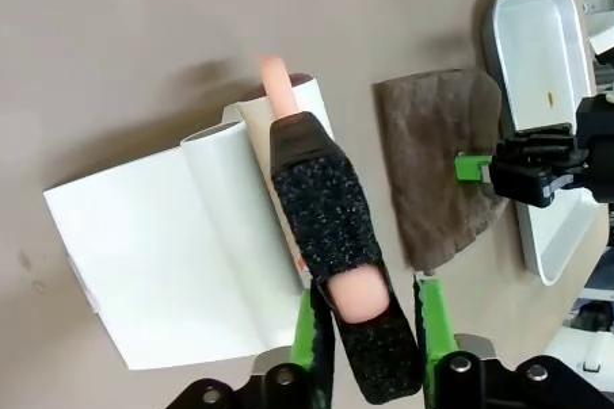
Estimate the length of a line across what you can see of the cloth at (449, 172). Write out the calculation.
Real size ≈ 16.0 cm
Edges: (435, 73), (461, 249)
Apparent size = sqrt((461 - 435)^2 + (249 - 73)^2) = 178 px
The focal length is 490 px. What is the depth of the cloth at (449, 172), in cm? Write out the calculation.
Distance = focal length * real size / apparent size = 490 * 16.0 / 178 = 44.0 cm
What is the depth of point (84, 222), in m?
0.20
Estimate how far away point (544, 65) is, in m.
0.64
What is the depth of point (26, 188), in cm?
18.6
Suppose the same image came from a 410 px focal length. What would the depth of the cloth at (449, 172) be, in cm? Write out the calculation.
Distance = focal length * real size / apparent size = 410 * 16.0 / 178 = 36.9 cm
